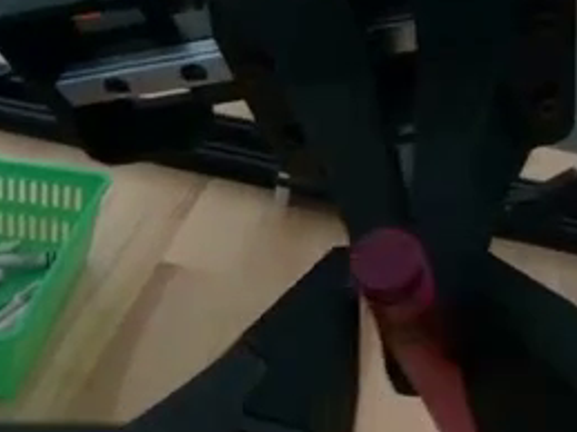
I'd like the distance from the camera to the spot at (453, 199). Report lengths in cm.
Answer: 12.1
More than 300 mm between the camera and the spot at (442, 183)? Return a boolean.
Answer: false
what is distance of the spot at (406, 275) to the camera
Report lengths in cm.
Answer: 8.7
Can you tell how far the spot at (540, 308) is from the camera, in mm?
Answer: 82
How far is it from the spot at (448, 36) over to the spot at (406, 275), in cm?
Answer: 6.3
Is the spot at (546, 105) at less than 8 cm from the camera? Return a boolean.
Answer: false
